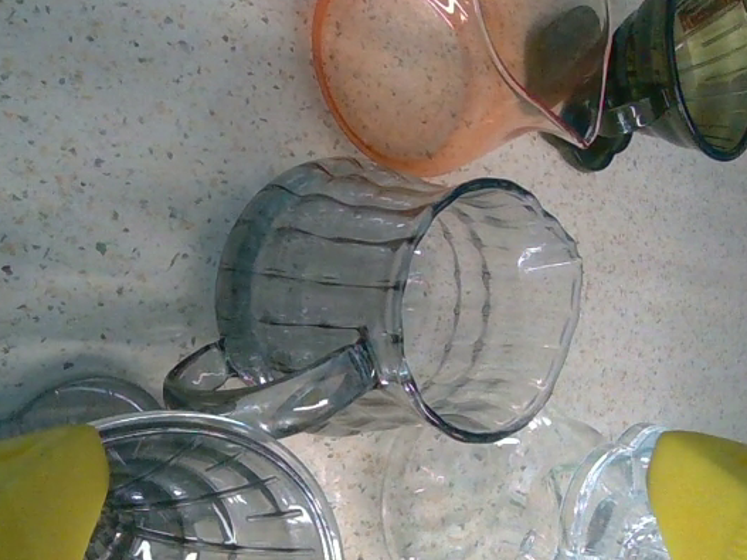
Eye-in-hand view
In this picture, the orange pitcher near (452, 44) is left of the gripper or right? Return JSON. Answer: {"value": "right"}
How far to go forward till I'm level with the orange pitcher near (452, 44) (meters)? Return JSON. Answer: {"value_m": 0.231}
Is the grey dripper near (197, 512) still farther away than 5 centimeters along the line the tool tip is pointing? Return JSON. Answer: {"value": false}
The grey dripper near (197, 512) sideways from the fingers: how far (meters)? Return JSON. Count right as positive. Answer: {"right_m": -0.051}
